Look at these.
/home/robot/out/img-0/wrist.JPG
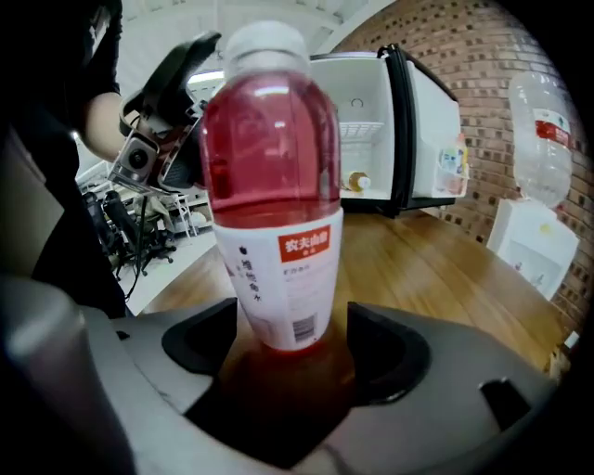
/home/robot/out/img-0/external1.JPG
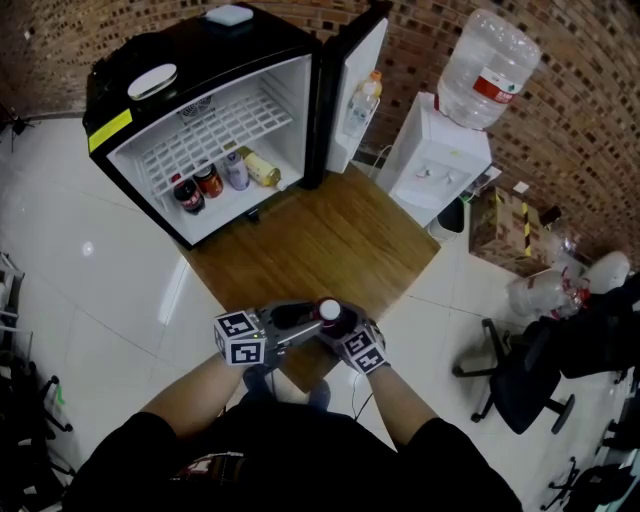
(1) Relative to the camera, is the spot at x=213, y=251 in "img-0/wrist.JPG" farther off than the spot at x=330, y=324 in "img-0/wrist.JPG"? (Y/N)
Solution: Y
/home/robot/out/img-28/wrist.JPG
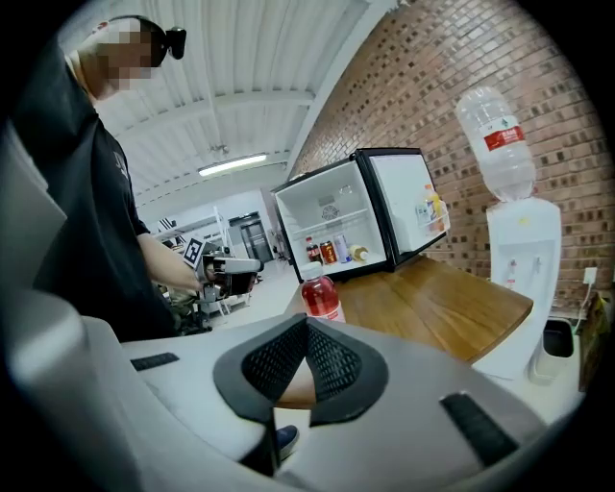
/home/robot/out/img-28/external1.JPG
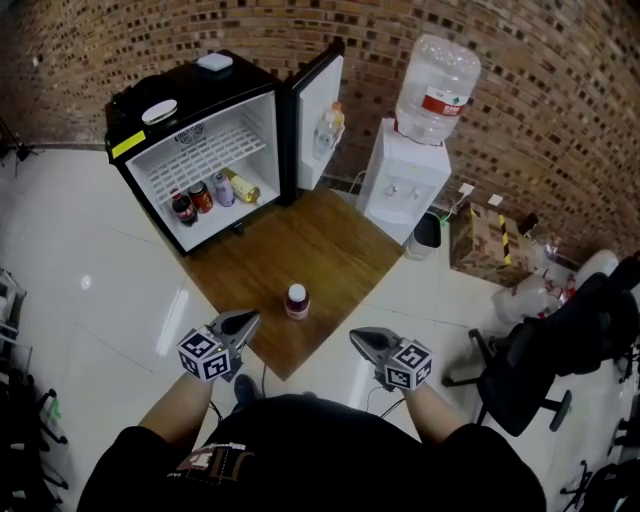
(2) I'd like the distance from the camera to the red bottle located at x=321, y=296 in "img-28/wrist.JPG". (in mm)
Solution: 242
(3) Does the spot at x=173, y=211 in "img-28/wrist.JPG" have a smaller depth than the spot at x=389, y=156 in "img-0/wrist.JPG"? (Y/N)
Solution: N
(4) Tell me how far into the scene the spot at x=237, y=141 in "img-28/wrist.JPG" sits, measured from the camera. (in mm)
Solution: 2194
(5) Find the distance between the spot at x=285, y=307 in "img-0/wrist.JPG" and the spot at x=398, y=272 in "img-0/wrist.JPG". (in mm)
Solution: 182
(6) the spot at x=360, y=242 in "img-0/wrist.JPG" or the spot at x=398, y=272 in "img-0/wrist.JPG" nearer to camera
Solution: spot at x=398, y=272 in "img-0/wrist.JPG"
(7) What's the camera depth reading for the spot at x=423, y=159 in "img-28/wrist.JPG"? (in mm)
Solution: 541
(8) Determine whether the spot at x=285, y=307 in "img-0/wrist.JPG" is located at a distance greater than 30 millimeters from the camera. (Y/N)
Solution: Y
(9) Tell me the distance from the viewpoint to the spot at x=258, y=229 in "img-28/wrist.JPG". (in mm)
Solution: 5079
